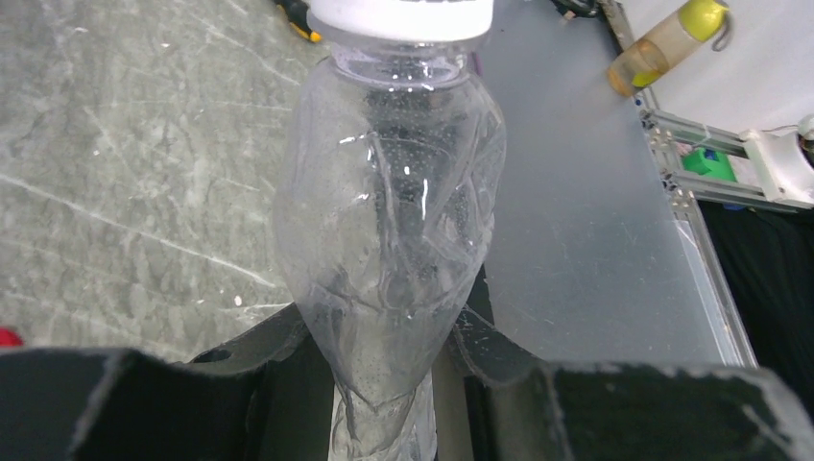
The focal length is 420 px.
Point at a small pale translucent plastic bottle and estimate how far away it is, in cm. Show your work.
Pixel: (680, 34)
Endpoints: (654, 26), (682, 61)
Span in the image = sqrt((682 - 654)**2 + (61 - 26)**2) = 45 px
Real span ~ 7.2 cm
Depth = focal length * real span / span in the image = 420 * 7.2 / 45 = 67.2 cm
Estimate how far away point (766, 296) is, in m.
0.73
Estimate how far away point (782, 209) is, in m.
0.83
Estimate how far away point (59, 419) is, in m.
0.03
